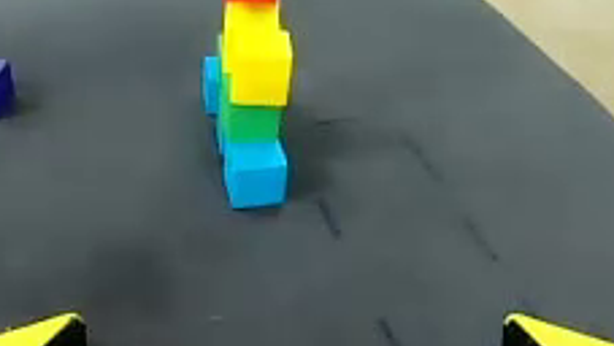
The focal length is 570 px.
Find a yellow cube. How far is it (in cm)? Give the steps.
Pixel: (258, 55)
Endpoints: (256, 31), (256, 106)
Apparent size = 106 - 31 = 75 px
Actual size ≈ 4.0 cm
Distance = focal length · actual size / apparent size = 570 · 4.0 / 75 = 30.4 cm
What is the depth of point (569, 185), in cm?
37.2
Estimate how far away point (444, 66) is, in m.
0.485
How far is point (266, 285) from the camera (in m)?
0.280
